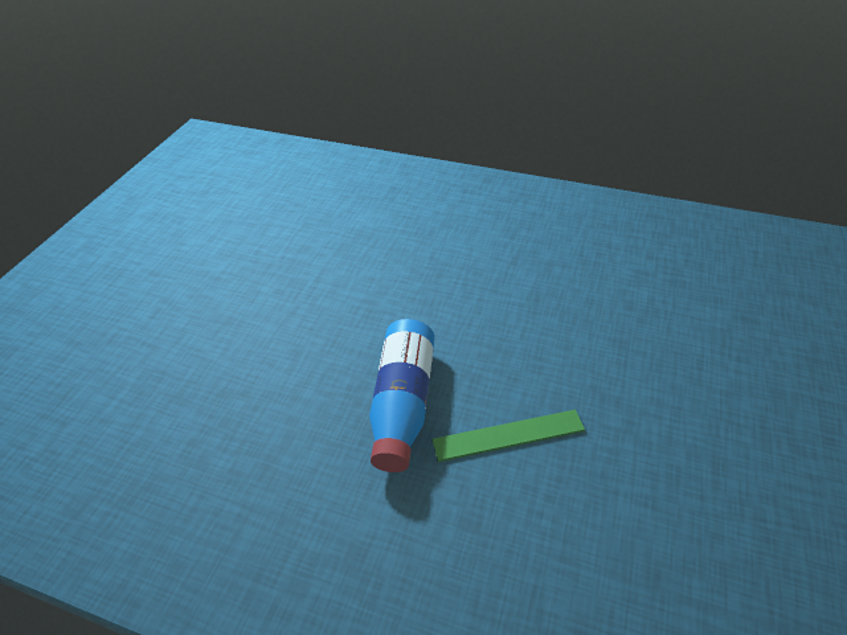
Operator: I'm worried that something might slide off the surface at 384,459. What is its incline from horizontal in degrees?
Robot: 89
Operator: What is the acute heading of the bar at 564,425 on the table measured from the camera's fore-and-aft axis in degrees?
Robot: 79
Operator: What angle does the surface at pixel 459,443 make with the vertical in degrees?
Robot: 90
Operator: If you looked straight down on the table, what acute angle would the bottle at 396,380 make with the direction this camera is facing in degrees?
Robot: 8
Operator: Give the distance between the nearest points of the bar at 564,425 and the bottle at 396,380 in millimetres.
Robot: 13
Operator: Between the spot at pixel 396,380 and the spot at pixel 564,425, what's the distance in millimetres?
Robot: 147
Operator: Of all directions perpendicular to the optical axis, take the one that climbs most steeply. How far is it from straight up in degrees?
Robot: 47
